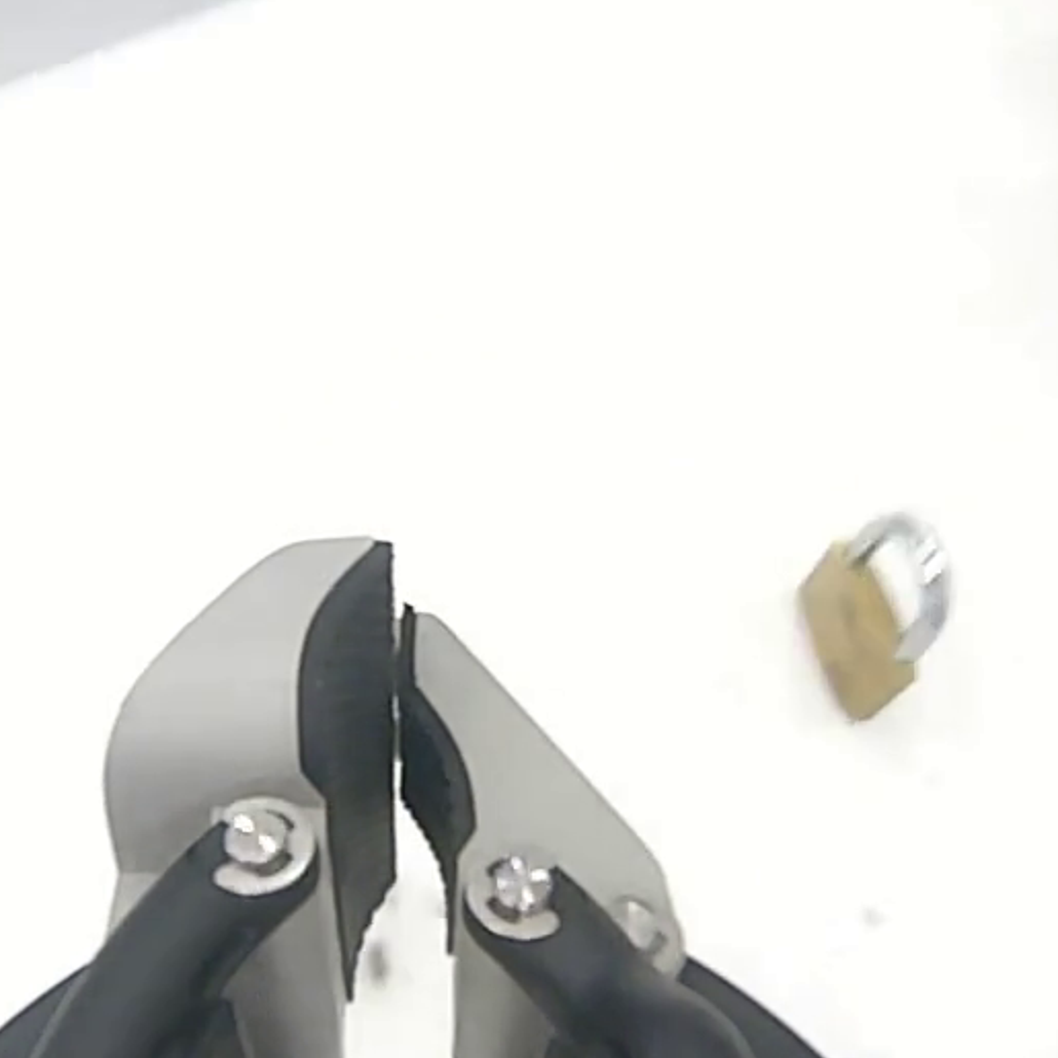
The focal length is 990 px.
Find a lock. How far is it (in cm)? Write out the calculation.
Location: (882, 627)
Endpoints: (847, 539), (915, 675)
Apparent size = √((915 - 847)² + (675 - 539)²) = 152 px
True size ≈ 4.1 cm
Distance from the camera = focal length · true size / apparent size = 990 · 4.1 / 152 = 26.7 cm
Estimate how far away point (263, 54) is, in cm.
40.5
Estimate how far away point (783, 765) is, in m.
0.281
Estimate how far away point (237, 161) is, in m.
0.380
